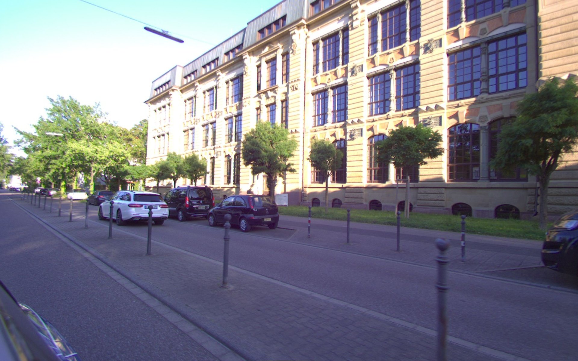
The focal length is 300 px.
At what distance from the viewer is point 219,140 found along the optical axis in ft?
122

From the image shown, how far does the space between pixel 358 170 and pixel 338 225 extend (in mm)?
10449

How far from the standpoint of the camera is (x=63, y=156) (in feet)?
126

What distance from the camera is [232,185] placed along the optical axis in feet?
115

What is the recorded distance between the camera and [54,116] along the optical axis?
1693 inches

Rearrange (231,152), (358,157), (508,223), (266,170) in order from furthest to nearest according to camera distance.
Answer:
(231,152) → (358,157) → (266,170) → (508,223)

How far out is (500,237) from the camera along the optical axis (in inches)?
400

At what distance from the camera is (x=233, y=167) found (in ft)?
116

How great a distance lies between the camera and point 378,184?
21591 millimetres

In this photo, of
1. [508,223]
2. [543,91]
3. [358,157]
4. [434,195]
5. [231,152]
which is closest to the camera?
[543,91]

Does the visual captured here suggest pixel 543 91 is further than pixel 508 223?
No

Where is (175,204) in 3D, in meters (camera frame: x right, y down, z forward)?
(-4.42, 1.00, 12.20)

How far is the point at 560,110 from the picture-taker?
981 cm

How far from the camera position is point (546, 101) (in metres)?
10.2

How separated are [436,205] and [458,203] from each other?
120cm

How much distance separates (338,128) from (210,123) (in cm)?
2096

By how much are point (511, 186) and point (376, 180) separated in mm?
8518

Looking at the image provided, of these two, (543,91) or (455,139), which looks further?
(455,139)

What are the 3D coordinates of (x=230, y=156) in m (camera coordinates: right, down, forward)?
(-6.53, -2.68, 36.03)

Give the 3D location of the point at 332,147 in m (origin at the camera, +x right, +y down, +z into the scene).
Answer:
(2.79, -1.81, 17.43)

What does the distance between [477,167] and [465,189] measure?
2.17 metres

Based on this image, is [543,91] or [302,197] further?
[302,197]

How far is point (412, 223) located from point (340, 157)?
238 inches
